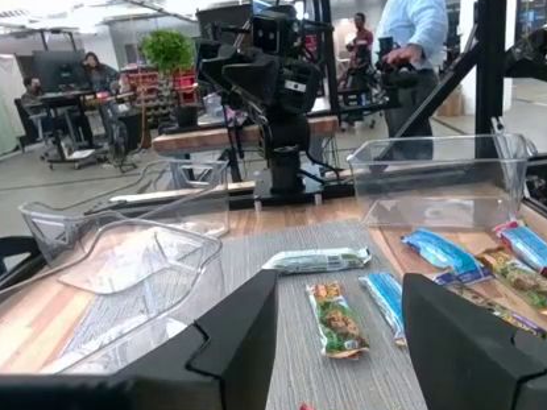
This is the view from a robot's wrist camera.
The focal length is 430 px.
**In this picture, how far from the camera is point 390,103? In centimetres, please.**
193.3 cm.

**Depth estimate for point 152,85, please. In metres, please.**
5.063 m.

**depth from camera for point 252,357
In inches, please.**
3.0 in.

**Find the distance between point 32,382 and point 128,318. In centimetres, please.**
48.1 cm.

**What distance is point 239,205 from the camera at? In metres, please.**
0.813 m.

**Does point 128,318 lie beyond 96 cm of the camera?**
No.

